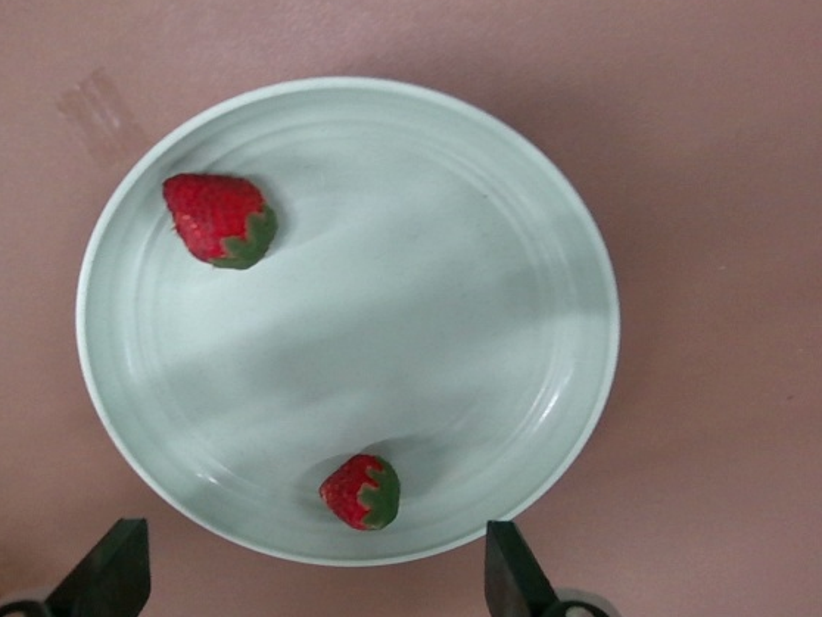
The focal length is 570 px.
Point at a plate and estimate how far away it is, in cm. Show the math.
Pixel: (498, 251)
Opposite edges: (75, 322), (619, 322)
Size in pixels = 619 − 75 = 544 px
Physical size ≈ 19.4 cm
Distance from the camera = focal length × physical size / size in pixels = 570 × 19.4 / 544 = 20.3 cm
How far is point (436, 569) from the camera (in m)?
0.28
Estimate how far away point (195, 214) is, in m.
0.19
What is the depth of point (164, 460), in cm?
23.6
